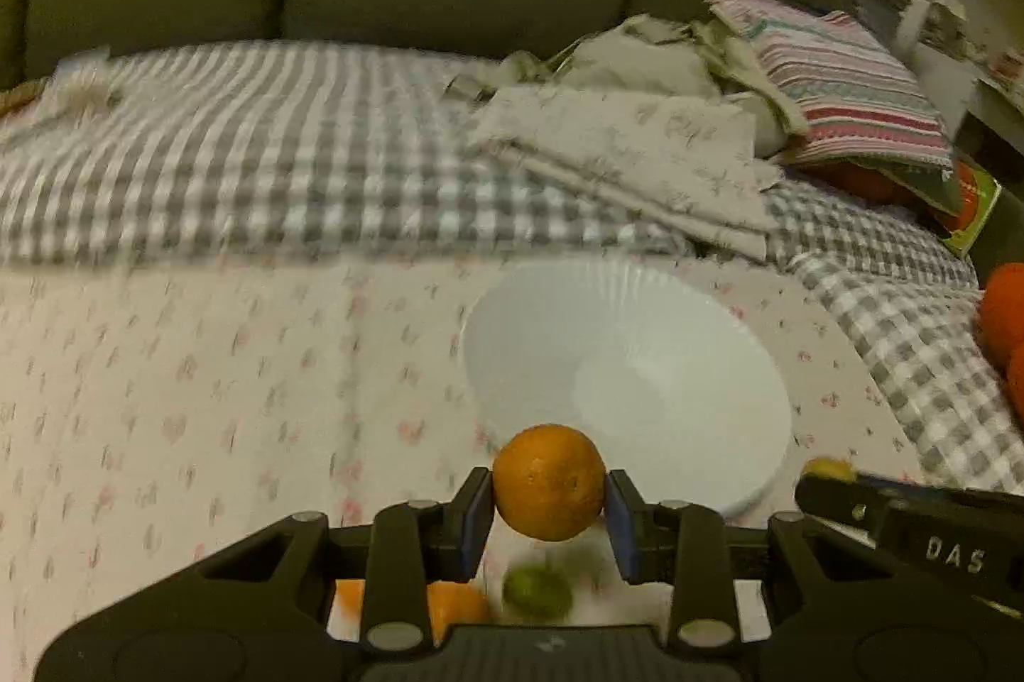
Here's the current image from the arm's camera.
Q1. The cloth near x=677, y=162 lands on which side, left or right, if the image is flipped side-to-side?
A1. left

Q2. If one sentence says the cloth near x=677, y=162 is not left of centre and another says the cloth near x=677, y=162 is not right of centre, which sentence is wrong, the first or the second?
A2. the second

